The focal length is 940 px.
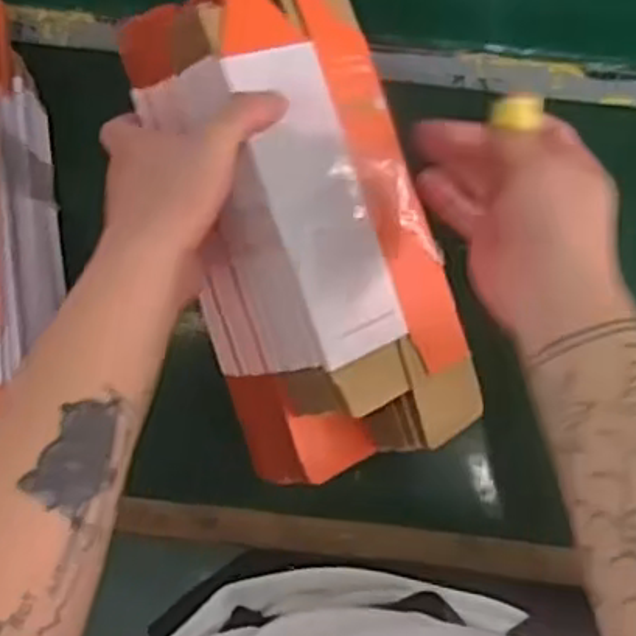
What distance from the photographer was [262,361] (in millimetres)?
544

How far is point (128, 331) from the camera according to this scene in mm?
436

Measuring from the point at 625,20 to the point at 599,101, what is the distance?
0.166 meters

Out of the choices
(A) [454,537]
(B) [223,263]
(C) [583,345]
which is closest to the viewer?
(C) [583,345]

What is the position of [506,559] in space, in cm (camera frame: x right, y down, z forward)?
(12.1, 15.3, 61.3)

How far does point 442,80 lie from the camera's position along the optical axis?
2.104ft

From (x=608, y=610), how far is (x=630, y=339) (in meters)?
0.117

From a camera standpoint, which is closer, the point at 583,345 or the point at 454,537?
the point at 583,345

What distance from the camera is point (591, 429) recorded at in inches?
16.25

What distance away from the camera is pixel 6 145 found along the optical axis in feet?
1.926

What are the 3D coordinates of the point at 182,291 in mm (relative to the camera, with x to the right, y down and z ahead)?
(-66, -14, 470)

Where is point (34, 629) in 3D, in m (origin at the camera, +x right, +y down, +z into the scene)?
(-0.105, 0.116, 0.374)

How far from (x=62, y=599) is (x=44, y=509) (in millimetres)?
35

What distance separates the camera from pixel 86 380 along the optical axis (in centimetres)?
41.9

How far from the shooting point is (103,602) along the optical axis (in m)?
0.645

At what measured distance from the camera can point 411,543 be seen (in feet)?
2.109

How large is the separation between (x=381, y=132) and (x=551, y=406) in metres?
0.207

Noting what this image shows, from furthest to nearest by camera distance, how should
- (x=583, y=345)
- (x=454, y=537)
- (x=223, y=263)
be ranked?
(x=454, y=537), (x=223, y=263), (x=583, y=345)

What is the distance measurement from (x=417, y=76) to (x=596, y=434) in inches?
12.63

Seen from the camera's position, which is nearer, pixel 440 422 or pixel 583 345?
pixel 583 345

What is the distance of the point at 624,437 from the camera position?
0.403 metres

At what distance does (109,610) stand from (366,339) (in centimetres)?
26.7
